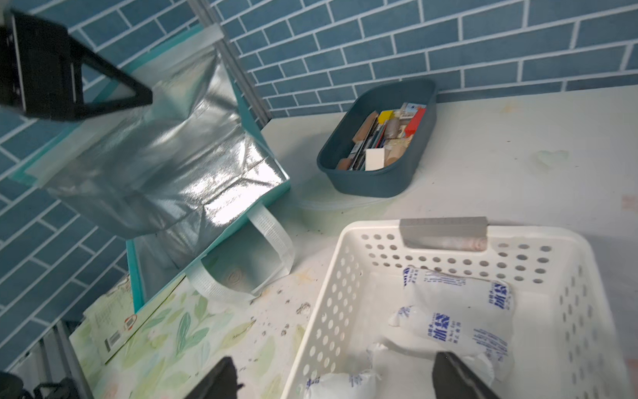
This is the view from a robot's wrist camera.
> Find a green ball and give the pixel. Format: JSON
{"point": null}
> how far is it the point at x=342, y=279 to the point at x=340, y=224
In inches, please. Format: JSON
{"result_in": 6}
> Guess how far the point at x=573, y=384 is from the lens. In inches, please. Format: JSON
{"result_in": 7}
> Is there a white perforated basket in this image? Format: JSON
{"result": true}
